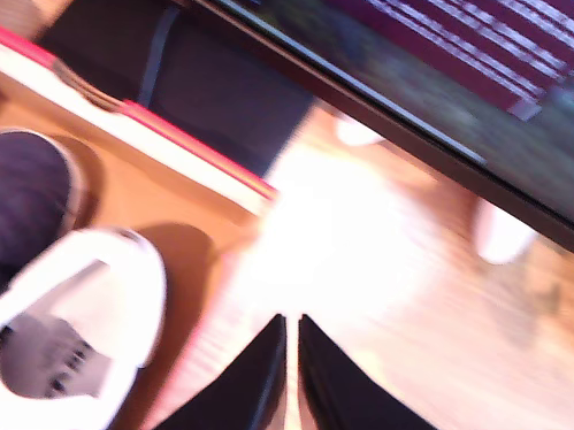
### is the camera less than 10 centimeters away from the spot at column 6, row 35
no

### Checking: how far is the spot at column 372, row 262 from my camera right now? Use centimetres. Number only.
36.5

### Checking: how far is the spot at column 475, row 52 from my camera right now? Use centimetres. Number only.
19.7

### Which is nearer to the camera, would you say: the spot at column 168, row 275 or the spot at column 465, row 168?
spot at column 465, row 168

